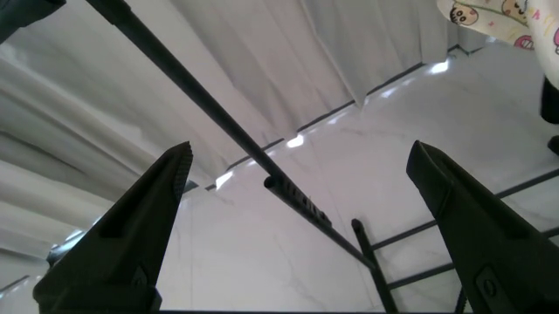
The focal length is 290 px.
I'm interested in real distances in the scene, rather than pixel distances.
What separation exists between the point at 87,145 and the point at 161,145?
0.344 m

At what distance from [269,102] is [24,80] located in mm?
972

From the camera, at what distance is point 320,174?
1.364 metres

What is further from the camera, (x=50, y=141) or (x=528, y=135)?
(x=50, y=141)

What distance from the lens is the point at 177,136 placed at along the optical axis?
4.533 feet

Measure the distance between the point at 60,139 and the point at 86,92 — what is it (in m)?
0.338

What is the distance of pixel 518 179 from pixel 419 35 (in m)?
0.731

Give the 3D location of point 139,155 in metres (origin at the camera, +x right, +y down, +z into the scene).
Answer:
(-0.717, -0.014, 1.454)

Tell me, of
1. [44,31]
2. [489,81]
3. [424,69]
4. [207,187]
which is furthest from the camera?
[207,187]

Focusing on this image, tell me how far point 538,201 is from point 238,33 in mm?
1203

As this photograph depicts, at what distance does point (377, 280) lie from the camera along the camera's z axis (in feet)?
3.262

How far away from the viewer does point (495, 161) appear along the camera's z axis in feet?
3.392

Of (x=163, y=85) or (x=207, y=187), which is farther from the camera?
(x=207, y=187)

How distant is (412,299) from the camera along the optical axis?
0.937 meters

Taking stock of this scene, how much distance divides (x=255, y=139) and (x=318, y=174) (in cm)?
39.4

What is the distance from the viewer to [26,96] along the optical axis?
1.097 meters

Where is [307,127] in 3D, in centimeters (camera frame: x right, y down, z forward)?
(15.7, -16.4, 152.5)

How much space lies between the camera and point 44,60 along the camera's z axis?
0.980 meters

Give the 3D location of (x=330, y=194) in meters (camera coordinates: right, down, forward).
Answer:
(0.235, 0.162, 1.290)

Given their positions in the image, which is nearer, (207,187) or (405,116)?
(405,116)

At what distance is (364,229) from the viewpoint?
3.732 feet

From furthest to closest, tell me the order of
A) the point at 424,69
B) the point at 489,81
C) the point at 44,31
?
1. the point at 424,69
2. the point at 489,81
3. the point at 44,31

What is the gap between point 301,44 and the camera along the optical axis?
1219 mm
